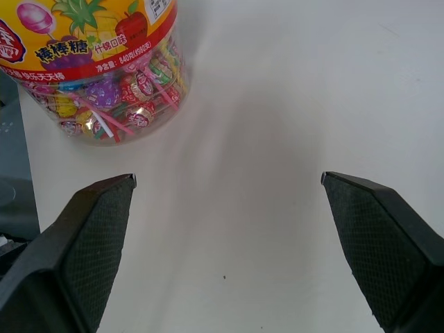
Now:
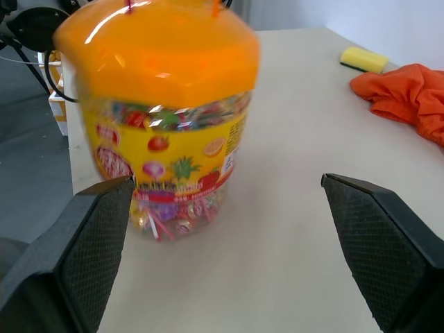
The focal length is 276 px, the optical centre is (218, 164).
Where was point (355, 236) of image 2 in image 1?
on the gripper
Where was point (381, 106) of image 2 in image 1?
out of view
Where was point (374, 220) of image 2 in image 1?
on the gripper
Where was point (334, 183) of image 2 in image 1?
on the gripper
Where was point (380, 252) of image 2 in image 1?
on the gripper
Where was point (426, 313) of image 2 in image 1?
on the gripper
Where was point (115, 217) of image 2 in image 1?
on the gripper
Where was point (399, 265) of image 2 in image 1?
on the gripper
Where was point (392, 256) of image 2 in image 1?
on the gripper
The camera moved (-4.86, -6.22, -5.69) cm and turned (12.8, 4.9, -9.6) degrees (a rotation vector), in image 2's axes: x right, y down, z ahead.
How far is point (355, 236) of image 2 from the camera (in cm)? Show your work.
Same point in image 1: it moves with the camera, so can't triangulate
Depth by eye ~ 8.0 cm
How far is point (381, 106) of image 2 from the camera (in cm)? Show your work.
Same point in image 1: out of view, so can't triangulate
Depth by eye ~ 51.4 cm
